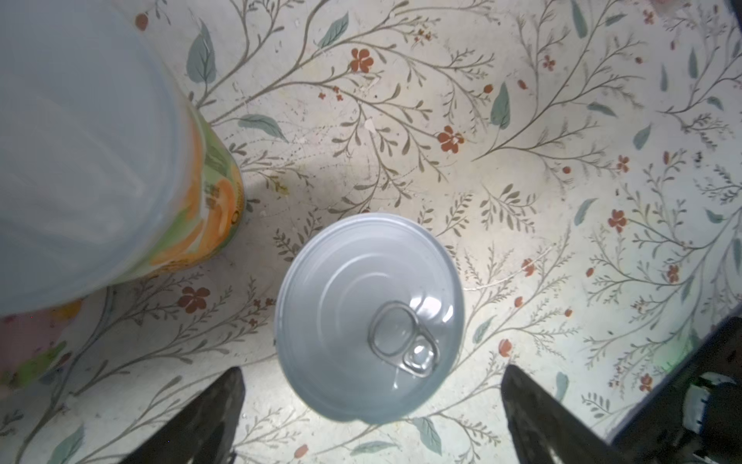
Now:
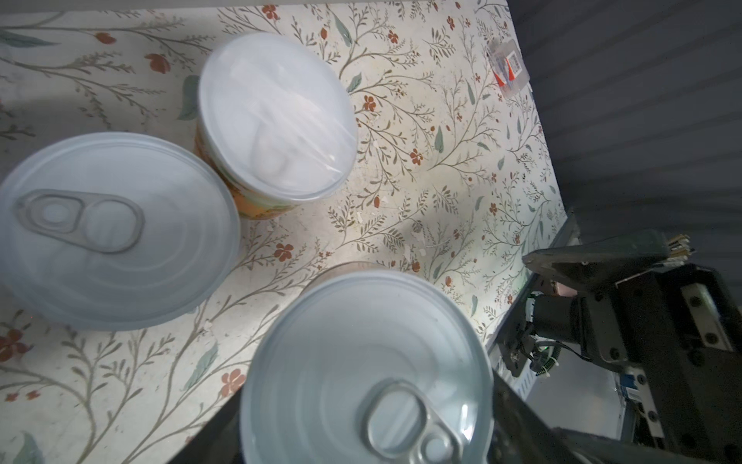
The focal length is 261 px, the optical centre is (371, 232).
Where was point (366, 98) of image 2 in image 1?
[356, 52]
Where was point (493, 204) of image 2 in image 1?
[617, 212]
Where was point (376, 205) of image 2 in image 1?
hidden
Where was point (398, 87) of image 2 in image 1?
[420, 28]
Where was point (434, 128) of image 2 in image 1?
[491, 87]
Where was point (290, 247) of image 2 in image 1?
[205, 292]
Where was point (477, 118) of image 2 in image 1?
[591, 61]
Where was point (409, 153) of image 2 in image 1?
[437, 135]
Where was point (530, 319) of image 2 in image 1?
[694, 427]
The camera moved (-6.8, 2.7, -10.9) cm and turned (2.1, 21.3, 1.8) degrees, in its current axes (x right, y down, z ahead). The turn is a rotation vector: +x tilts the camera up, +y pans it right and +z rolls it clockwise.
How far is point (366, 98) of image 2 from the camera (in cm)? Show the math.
In image 1: (356, 52)
Lens distortion: small, but non-square pixels can throw off triangulation
Estimated depth ≈ 26.2 cm
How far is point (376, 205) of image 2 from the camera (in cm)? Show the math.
In image 1: hidden, so can't triangulate
Estimated depth ≈ 25.9 cm
